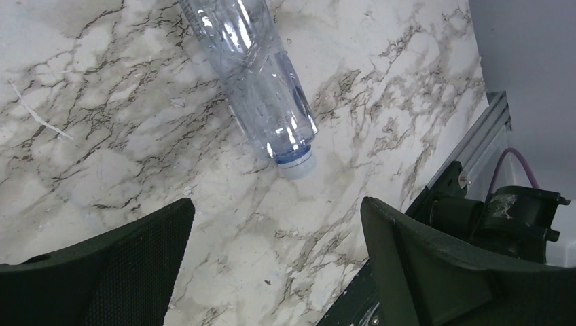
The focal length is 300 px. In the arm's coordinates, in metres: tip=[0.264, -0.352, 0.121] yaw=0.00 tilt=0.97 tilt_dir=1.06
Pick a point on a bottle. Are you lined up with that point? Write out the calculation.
Bottle: at (278, 125)
Spot straight below the gripper: (200, 180)
Error right in the picture: about 0.054 m
Error up in the picture: about 0.045 m
Picture right, in the arm's axes = (cos(yaw), sin(yaw)) = (cos(0.00), sin(0.00)) = (1.000, 0.000)
Picture up, in the arm's axes = (-sin(yaw), cos(yaw)) = (0.000, 1.000)
Move = error right * picture right + error up * picture up = 0.054 * (1.000, 0.000) + 0.045 * (0.000, 1.000) = (0.054, 0.045) m
Goal = tip + move = (0.264, -0.352) + (0.054, 0.045) = (0.318, -0.307) m
Length of the move = sqrt(0.054^2 + 0.045^2) = 0.070 m
Lined up (within 0.02 m)? 0.070 >= 0.02, so no
